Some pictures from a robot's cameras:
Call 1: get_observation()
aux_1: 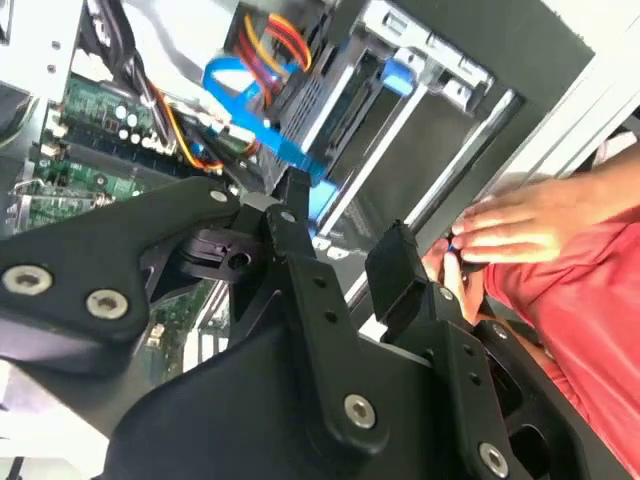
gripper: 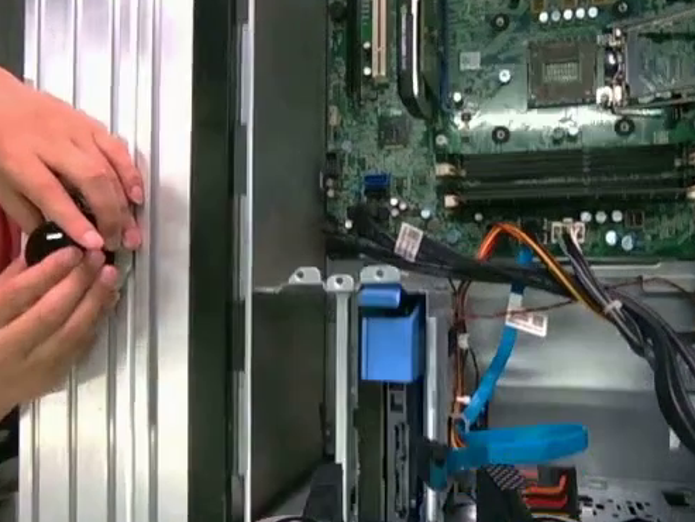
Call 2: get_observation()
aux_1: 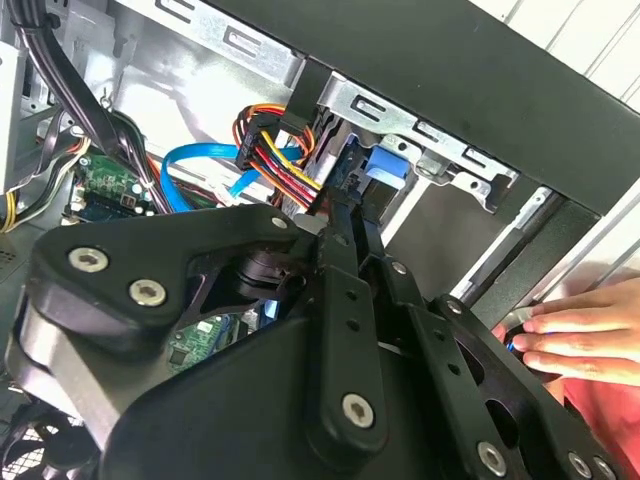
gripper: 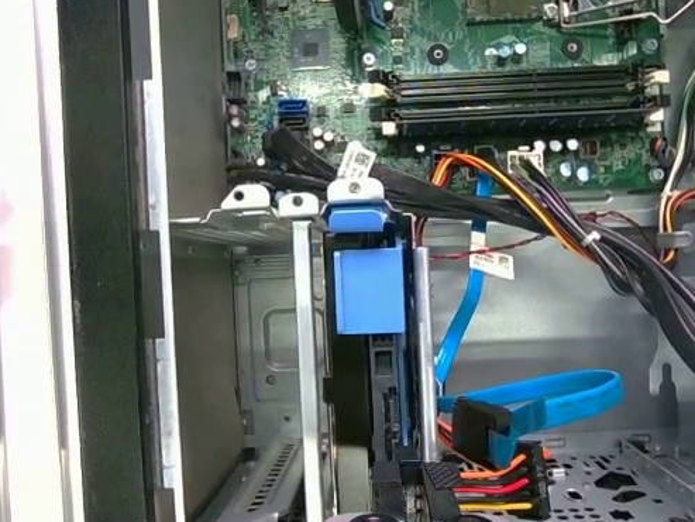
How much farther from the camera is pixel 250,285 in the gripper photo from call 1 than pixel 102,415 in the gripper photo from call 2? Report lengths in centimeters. 8.5
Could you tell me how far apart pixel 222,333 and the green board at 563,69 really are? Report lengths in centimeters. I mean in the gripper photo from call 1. 26.9
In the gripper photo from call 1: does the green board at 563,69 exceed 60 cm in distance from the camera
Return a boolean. false
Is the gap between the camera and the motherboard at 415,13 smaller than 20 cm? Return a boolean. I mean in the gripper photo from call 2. false
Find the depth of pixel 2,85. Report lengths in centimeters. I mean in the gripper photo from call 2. 35.2
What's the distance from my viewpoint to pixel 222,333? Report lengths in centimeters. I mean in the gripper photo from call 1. 24.1
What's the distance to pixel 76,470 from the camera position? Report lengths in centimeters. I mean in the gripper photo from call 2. 34.4
